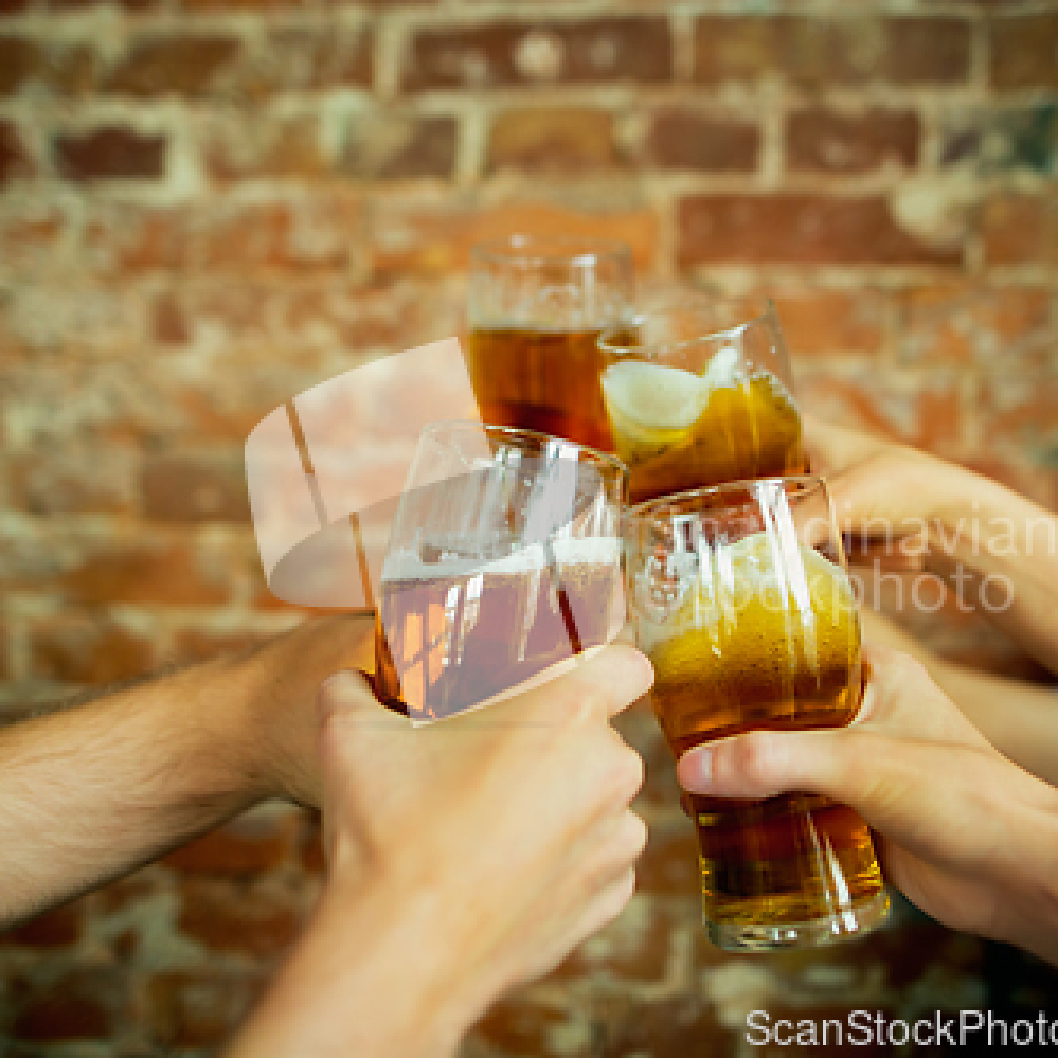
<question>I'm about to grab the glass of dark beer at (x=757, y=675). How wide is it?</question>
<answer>Edge to edge, the glass of dark beer at (x=757, y=675) spans 7.9 cm.</answer>
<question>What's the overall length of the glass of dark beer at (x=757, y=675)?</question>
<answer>From one end to the other, the glass of dark beer at (x=757, y=675) is roughly 17.7 cm.</answer>
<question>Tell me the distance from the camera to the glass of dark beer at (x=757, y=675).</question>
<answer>The camera depth at the glass of dark beer at (x=757, y=675) is 40.2 cm.</answer>
